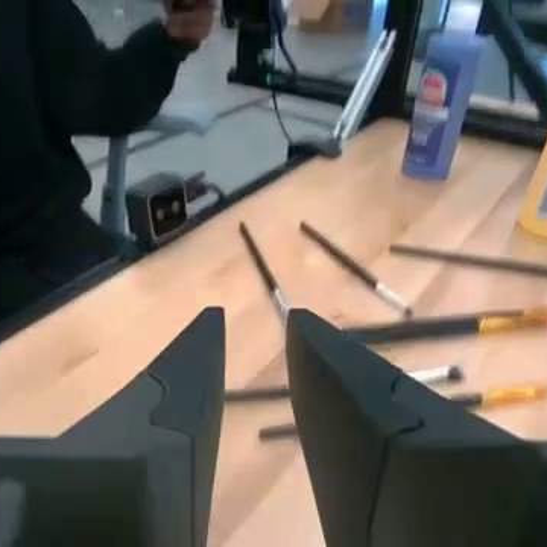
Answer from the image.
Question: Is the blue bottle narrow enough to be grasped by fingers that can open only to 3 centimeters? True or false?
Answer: False.

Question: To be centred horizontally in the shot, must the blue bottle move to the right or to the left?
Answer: left

